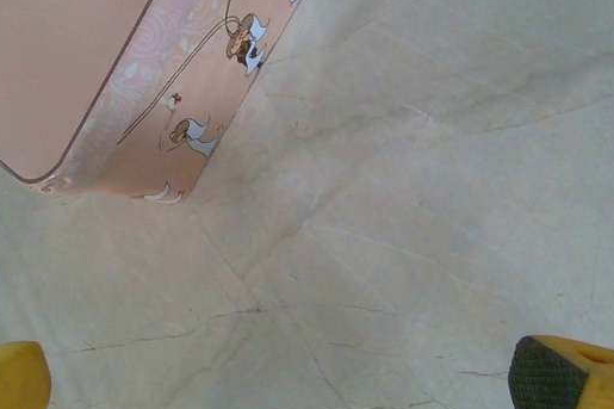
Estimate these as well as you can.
Given the gripper's current pointing direction, how far ahead of the fingertips is the pink tin at (51, 32)?
(1) 10.3 cm
(2) 18.8 cm
Answer:
(1) 10.3 cm
sideways + vertical offset from gripper axis to the pink tin at (51, 32)
(1) right: 7.9 cm and down: 4.9 cm
(2) left: 7.9 cm and up: 4.9 cm
(3) right: 7.9 cm and up: 4.9 cm
(4) left: 7.9 cm and down: 4.9 cm
Answer:
(2) left: 7.9 cm and up: 4.9 cm
